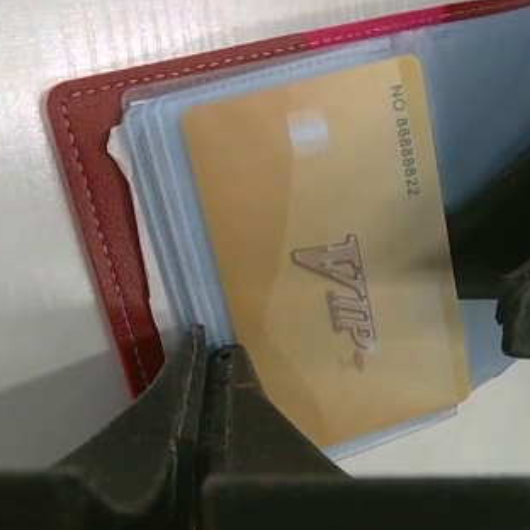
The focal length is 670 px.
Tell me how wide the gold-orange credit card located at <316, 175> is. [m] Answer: 0.055 meters.
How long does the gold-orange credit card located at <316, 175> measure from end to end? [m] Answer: 0.083 meters.
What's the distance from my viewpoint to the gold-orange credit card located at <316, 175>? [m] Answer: 0.147 meters.
